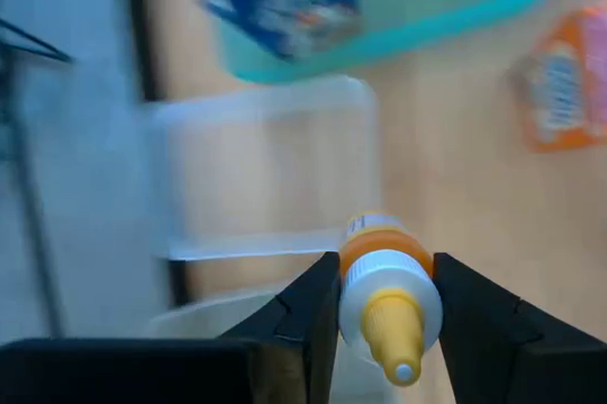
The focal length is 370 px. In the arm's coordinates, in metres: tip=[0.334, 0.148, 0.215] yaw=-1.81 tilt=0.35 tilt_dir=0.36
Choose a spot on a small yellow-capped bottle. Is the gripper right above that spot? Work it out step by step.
Small yellow-capped bottle: at (383, 293)
Where the gripper would land: (384, 268)
Gap right in the image: about 0.002 m
Gap up in the image: about -0.001 m
Image right, in the arm's axes = (cos(yaw), sin(yaw)) = (cos(-1.81), sin(-1.81)) = (-0.237, -0.972)
Image up, in the arm's axes = (-sin(yaw), cos(yaw)) = (0.972, -0.237)
Move = gap right * image right + gap up * image up = 0.002 * (-0.237, -0.972) + (-0.001) * (0.972, -0.237) = (-0.001, -0.002) m
New position = tip + move = (0.334, 0.148) + (-0.001, -0.002) = (0.333, 0.146) m
Length of the move = sqrt((-0.001)^2 + (-0.002)^2) = 0.002 m
Lined up (within 0.02 m)? 0.002 < 0.02, so yes
